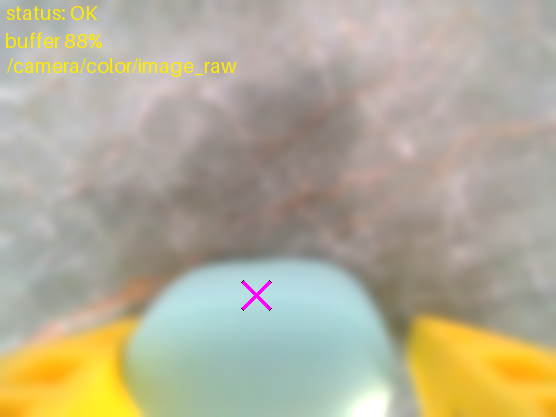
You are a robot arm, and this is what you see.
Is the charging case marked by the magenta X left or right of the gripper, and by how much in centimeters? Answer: left by 0.5
